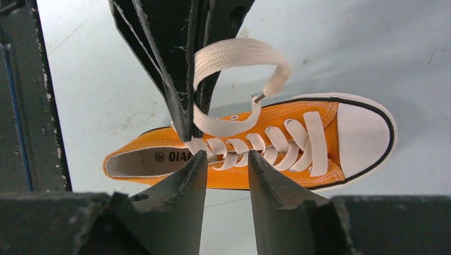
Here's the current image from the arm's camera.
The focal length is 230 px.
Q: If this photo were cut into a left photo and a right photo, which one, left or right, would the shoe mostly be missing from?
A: left
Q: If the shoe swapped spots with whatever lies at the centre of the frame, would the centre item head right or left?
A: right
